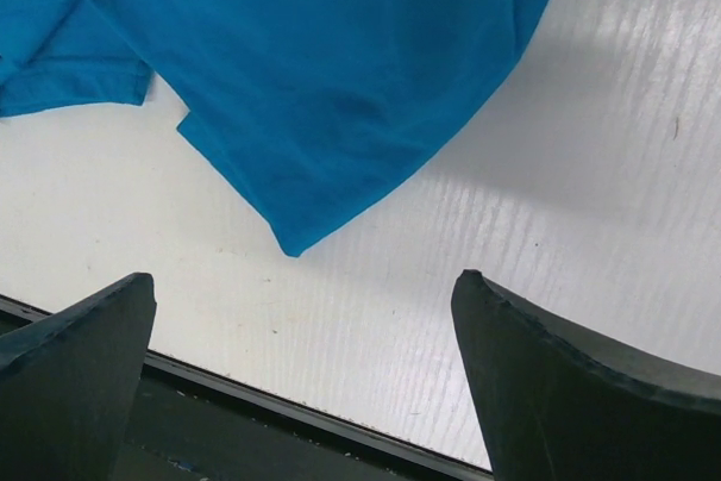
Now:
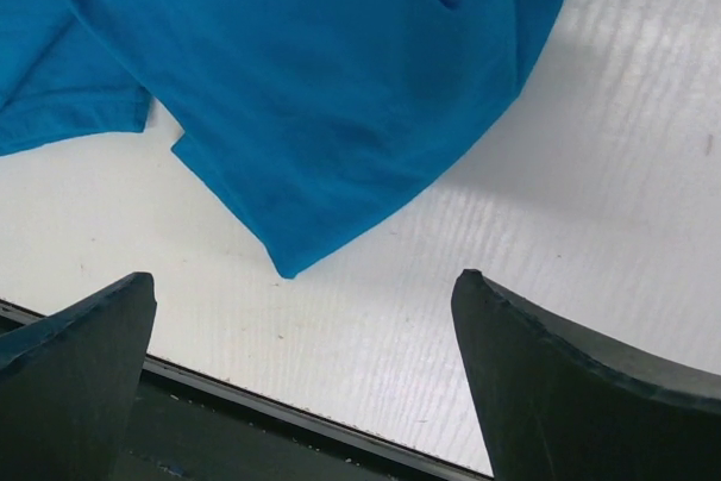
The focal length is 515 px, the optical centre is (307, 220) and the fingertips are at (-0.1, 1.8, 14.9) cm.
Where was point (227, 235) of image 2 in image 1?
[226, 228]
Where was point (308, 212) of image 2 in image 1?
[310, 189]
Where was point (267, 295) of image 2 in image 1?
[260, 291]
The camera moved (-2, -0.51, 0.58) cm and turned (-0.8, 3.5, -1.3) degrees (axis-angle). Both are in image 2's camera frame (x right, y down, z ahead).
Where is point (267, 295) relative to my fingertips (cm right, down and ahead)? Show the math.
Same point in image 1: (260, 291)
Lens distortion: small
Corrected for the turn = (260, 291) rotated by (0.8, -3.5, 1.3) degrees = (227, 283)
Shift in x = 227 - 267 = -40 px
Pixels from centre = 227 - 307 = -80 px
Depth = (focal length * move right - pixels from centre * move ahead) / shift = (515 * (-2) - (-80) * 0.58) / (-40) = (-1030 - (-46.4)) / (-40) = -983.6 / (-40) = 24.6 cm
Right of the camera = (x - centre x) * depth / focal length = (267 - 307) * 24.6 / 515 = -1.9 cm
Down from the camera = (y - centre y) * depth / focal length = (295 - 220) * 24.6 / 515 = 3.6 cm
Offset = (right, down, depth) - fingertips = (-1.9, 3.6, 24.6) - (-0.1, 1.8, 14.9) = (-1.8, 1.8, 9.7) cm
Is that point where the fingertips would close? no
